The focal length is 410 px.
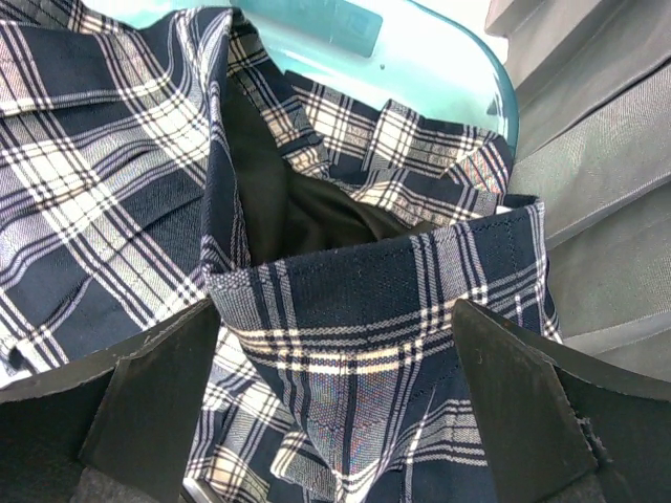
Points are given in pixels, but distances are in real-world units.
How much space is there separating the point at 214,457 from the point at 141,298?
0.18m

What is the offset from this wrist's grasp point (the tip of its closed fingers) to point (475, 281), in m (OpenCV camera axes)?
(0.057, -0.009, 0.017)

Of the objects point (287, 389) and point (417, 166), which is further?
point (417, 166)

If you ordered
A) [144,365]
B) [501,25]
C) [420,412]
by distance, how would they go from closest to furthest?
[144,365]
[420,412]
[501,25]

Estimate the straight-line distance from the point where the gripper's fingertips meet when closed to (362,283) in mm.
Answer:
19

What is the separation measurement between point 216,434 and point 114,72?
28.5cm

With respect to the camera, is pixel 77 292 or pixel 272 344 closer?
pixel 272 344

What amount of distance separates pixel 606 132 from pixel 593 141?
1.0 centimetres

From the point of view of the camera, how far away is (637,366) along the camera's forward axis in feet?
0.72

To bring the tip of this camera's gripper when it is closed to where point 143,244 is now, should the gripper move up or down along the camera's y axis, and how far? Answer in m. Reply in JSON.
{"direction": "up", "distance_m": 0.026}

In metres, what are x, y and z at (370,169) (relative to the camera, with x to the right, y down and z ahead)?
(0.026, -0.073, 0.343)

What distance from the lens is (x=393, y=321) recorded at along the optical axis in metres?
0.15

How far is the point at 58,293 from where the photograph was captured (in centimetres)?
23.6

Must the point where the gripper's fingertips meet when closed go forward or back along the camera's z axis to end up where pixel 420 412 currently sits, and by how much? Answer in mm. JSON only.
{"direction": "forward", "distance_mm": 39}

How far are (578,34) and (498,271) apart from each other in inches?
7.40

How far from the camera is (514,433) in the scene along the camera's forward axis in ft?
0.32

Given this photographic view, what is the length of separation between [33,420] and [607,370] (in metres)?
0.10

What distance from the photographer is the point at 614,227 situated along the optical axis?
0.788ft

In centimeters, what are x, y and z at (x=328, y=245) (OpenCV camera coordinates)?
(-0.7, -0.7, 26.4)

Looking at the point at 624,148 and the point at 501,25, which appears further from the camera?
the point at 501,25

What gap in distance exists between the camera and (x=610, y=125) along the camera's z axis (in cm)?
22.4

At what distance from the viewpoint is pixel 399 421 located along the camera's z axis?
17.4 centimetres

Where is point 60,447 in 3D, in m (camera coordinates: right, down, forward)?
(-0.045, 0.031, 0.065)

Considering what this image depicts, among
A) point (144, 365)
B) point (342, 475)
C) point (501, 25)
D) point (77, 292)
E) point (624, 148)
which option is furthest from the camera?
point (501, 25)

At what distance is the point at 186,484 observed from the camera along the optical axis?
32.9 cm

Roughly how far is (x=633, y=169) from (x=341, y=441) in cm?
20.0

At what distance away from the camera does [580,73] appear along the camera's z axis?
0.26 metres
